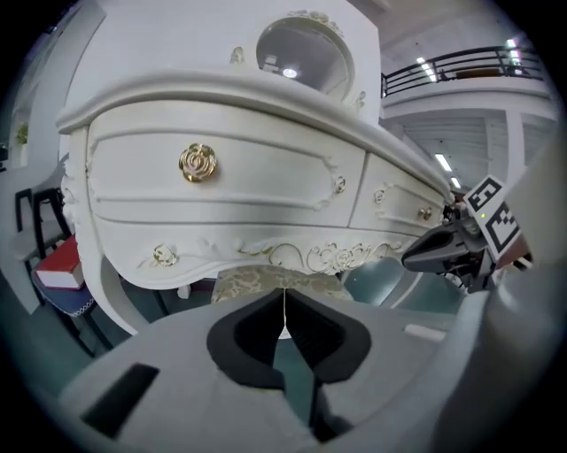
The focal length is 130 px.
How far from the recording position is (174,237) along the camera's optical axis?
0.12 m

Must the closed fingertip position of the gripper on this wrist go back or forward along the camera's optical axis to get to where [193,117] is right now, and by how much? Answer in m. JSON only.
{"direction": "back", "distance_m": 0.022}

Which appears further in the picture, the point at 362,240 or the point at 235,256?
the point at 362,240

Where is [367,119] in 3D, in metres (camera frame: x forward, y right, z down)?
(0.122, 0.101, -0.127)

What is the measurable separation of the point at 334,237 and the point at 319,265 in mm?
51

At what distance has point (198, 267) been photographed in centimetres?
14.4

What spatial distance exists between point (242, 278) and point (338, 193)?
11.18 inches

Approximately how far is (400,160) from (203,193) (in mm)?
282

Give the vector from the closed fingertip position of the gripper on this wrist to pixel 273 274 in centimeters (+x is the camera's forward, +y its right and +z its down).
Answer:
(22.4, -3.6, 8.1)

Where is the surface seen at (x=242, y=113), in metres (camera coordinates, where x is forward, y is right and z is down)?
(0.104, -0.040, -0.105)

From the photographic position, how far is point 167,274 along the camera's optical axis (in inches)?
5.15

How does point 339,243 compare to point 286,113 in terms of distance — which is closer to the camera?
point 286,113

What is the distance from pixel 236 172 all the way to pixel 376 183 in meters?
0.20

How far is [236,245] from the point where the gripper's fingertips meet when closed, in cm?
8.0

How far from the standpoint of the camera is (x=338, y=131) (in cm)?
13.3

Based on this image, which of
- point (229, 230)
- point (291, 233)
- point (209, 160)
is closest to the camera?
point (209, 160)

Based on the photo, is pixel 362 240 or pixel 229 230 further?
pixel 362 240

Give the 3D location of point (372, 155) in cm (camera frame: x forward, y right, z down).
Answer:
(16.4, 13.1, -10.0)

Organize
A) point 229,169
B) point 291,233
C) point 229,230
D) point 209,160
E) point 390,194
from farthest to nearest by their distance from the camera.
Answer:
point 390,194 > point 291,233 > point 229,230 > point 229,169 > point 209,160

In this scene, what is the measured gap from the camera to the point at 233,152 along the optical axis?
0.12 m

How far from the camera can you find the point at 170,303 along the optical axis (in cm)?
52.9

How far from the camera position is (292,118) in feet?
0.39

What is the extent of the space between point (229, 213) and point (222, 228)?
19 mm

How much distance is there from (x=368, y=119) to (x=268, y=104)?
0.12 meters

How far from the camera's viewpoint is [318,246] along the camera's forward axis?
0.19m

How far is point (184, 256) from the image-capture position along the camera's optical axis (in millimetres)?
131

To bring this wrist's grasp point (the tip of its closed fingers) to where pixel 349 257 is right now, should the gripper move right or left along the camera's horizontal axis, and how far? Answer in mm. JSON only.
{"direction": "right", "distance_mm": 105}
